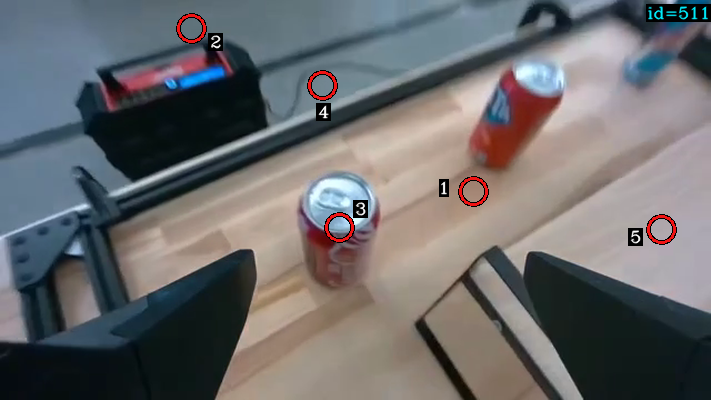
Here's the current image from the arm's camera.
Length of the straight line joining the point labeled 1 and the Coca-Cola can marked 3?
22.5 centimetres
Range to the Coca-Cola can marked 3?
25.7 centimetres
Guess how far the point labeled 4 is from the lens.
173.3 centimetres
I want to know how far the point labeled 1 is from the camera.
42.3 centimetres
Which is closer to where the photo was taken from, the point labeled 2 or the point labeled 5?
The point labeled 5
